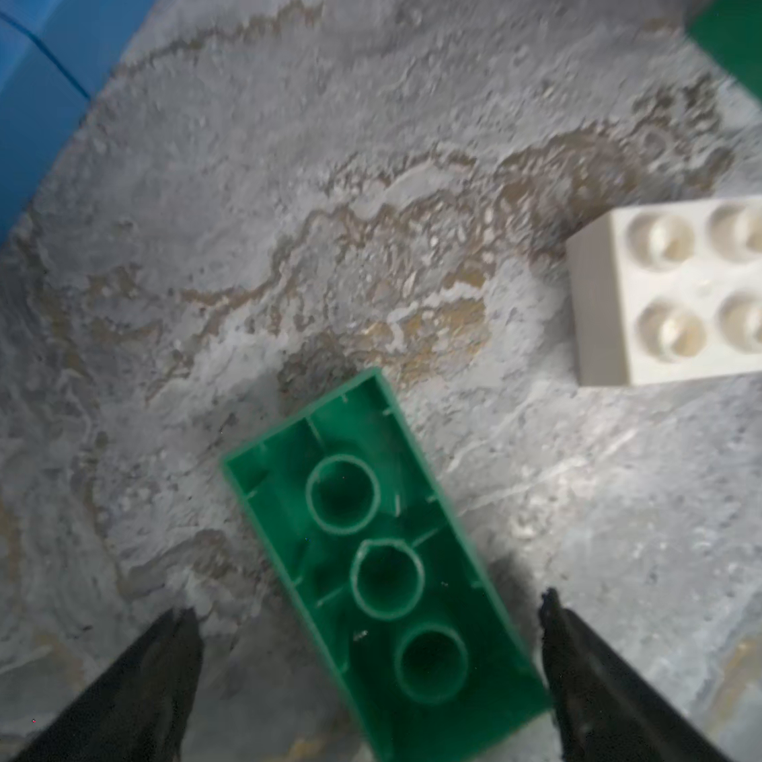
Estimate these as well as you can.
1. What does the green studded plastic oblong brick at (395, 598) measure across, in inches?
Approx. 1.3 inches
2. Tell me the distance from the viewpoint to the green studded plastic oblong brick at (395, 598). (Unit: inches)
Approx. 3.4 inches
